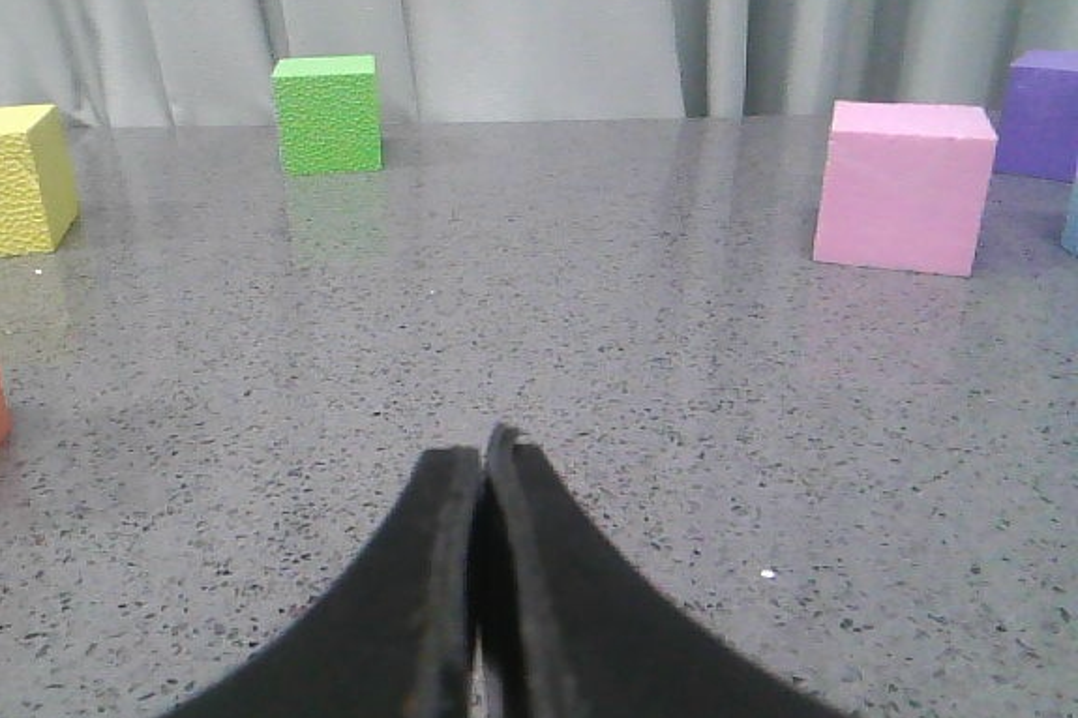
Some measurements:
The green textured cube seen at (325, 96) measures 6.0 cm across.
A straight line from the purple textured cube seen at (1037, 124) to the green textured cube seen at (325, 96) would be 40.0 cm long.
